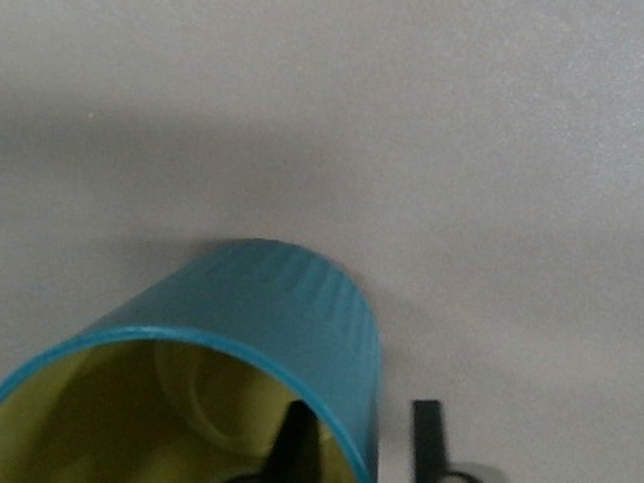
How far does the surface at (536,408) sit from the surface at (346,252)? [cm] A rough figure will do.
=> about 8 centimeters
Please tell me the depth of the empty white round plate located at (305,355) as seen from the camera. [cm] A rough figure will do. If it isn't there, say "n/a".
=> n/a
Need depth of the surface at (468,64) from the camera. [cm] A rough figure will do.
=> about 19 centimeters
